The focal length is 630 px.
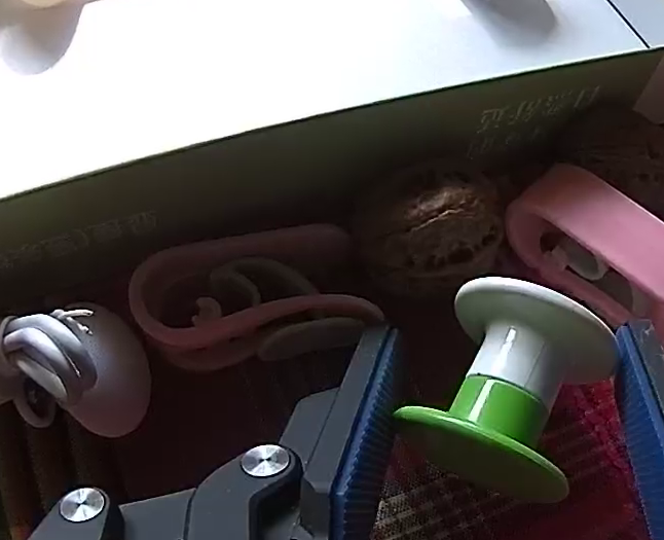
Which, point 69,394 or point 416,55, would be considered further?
point 416,55

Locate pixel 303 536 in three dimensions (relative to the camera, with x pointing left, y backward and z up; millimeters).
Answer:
(5, -79, -35)

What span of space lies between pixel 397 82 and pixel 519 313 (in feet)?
0.292

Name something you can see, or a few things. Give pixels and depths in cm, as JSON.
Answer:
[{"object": "open box", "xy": [262, 152], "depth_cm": 12.0}, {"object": "pink clip", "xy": [612, 245], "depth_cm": 12.2}, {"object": "pink looped strap", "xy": [242, 301], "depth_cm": 12.9}]

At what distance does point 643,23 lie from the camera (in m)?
0.179

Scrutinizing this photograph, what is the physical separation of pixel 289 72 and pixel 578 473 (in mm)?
127

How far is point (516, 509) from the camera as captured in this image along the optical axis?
0.119 metres

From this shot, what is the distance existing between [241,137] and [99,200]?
30mm

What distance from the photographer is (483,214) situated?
12.4 centimetres

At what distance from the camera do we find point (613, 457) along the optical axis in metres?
0.123

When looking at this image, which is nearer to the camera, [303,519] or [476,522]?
[303,519]

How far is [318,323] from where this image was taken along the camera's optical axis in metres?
0.126

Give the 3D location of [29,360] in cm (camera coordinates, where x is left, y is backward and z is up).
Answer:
(5.5, -10.4, -1.7)

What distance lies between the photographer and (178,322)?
125mm

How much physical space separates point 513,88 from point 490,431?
0.242 feet

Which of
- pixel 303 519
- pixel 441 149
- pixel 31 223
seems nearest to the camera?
pixel 303 519

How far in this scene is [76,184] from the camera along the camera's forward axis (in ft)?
0.363

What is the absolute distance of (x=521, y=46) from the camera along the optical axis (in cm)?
18.0
